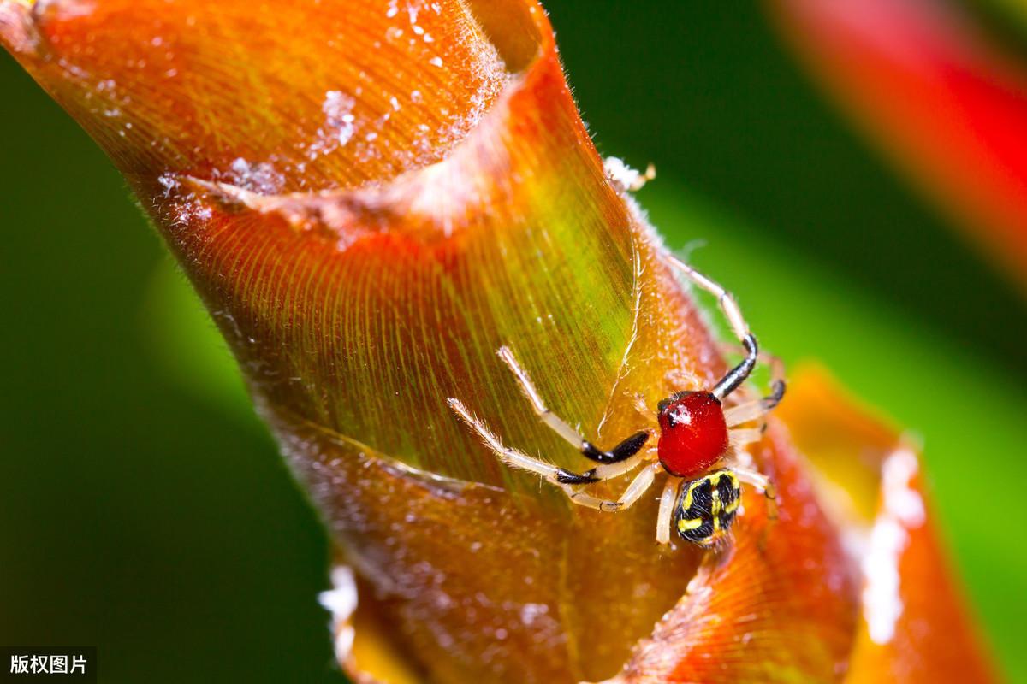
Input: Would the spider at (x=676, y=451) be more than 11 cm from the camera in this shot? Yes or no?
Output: no
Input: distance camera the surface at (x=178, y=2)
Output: roughly 5 cm
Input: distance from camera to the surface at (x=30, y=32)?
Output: roughly 5 cm
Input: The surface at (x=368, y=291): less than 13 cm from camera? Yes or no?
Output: yes
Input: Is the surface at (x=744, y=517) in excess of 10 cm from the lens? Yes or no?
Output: no
